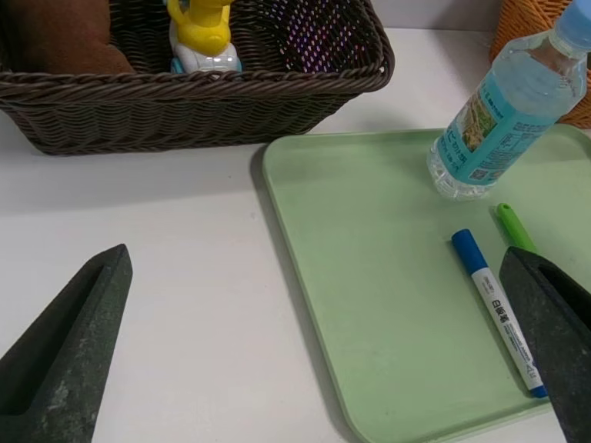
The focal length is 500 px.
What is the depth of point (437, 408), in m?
0.352
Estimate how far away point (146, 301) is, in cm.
34.3
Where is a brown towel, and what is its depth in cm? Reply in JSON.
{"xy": [56, 28], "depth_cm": 33.2}
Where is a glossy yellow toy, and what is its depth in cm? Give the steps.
Location: (210, 24)
Edge pixels: (176, 28), (228, 28)
Apparent size = 228 - 176 = 52 px
Real size: about 4.2 cm
Distance = focal length * real size / apparent size = 500 * 4.2 / 52 = 40.4 cm
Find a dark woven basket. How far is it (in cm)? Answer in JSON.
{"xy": [316, 54], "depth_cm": 43.9}
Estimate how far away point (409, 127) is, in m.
0.489
